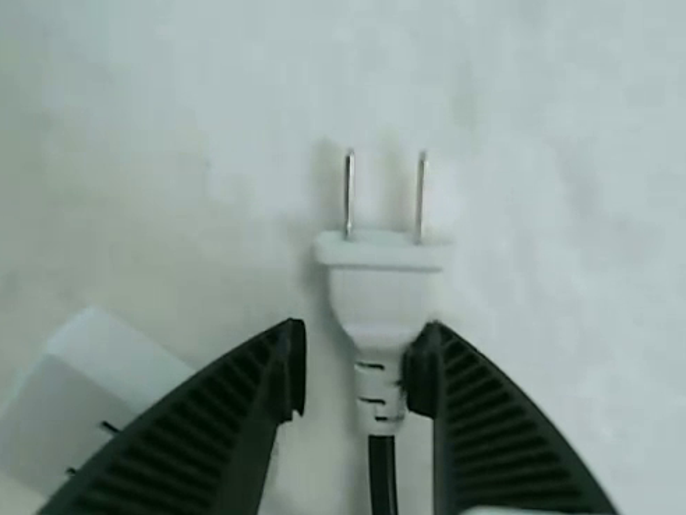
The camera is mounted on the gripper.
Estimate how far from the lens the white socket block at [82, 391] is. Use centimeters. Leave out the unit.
13.5

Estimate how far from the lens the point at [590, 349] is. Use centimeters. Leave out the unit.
13.2

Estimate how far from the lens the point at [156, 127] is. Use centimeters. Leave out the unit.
12.6

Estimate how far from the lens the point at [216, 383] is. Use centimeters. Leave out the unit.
10.7

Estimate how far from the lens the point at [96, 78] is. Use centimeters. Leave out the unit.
12.5

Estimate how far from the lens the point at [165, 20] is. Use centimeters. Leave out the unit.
12.1

